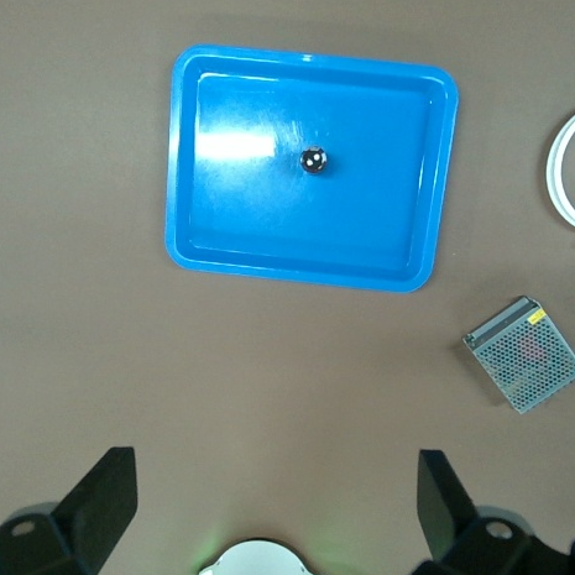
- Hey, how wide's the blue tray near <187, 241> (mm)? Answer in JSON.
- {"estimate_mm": 335}
